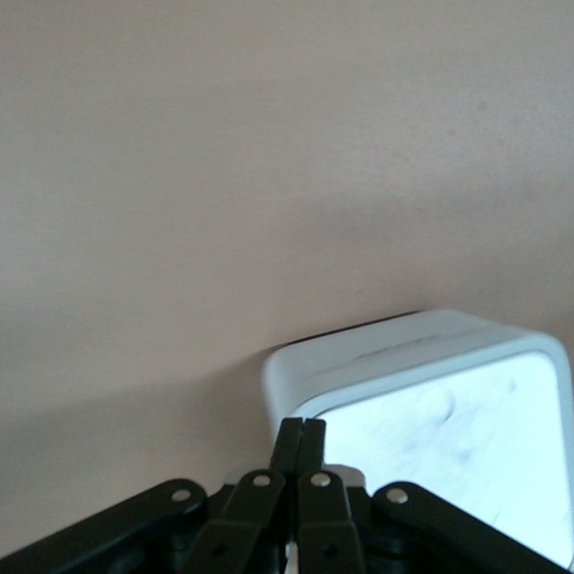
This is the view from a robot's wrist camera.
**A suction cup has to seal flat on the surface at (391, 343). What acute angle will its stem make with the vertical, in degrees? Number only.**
88

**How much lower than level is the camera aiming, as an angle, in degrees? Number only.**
80

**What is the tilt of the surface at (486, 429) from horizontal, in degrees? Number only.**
1

